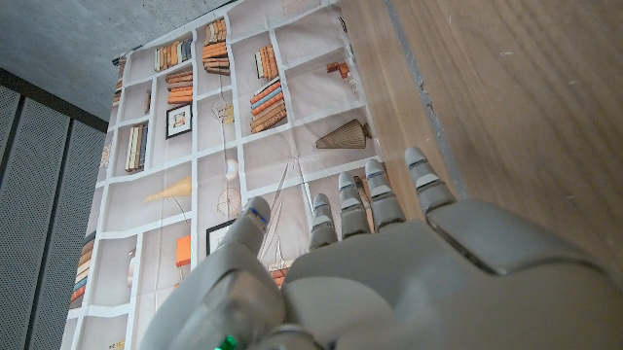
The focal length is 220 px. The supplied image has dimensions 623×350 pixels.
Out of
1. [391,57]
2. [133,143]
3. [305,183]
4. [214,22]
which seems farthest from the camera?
[214,22]

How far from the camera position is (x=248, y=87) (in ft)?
2.173

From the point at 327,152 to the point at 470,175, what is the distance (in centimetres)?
35.8

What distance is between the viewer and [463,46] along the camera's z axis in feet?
0.547

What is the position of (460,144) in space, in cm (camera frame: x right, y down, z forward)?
(13.9, -3.0, 19.6)

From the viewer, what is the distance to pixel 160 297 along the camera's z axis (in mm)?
504

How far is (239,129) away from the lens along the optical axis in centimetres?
61.5

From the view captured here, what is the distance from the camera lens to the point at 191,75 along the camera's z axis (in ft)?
2.463

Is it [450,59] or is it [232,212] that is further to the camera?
[232,212]

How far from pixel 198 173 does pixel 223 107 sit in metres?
0.203

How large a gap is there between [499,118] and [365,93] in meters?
0.440

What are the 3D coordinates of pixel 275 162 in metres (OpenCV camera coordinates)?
(-0.079, -0.042, 0.553)

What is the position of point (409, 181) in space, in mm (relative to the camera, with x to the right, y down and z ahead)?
(169, 1, 357)

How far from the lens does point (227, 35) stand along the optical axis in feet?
2.522

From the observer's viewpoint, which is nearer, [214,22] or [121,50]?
[214,22]

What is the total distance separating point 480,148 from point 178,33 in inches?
42.22

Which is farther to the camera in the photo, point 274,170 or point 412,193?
point 274,170

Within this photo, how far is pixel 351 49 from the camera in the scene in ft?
2.009

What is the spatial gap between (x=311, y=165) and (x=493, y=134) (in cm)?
39.2

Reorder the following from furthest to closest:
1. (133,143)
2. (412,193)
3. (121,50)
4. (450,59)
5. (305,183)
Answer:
(121,50) > (133,143) > (305,183) > (412,193) > (450,59)

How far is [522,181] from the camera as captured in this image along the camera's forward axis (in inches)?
5.50

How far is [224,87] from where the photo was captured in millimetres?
688

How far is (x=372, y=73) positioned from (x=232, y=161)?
39.7 cm
